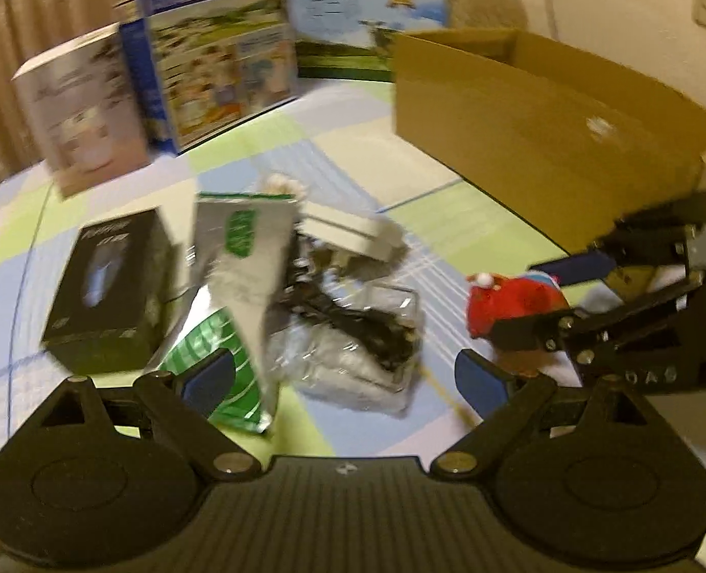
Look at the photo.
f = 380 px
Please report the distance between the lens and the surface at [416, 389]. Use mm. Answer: 213 mm.
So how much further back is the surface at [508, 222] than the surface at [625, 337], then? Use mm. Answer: 202 mm.
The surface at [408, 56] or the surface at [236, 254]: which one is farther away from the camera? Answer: The surface at [408, 56].
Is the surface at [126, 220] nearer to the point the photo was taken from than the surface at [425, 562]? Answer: No.
